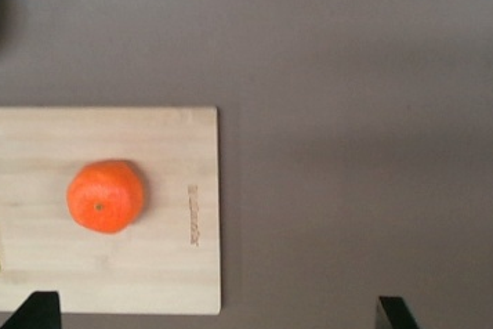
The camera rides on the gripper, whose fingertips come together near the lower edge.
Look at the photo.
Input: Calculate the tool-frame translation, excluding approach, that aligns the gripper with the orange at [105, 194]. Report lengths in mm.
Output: left 133 mm, then down 37 mm
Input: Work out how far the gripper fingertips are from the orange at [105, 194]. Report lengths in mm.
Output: 378 mm
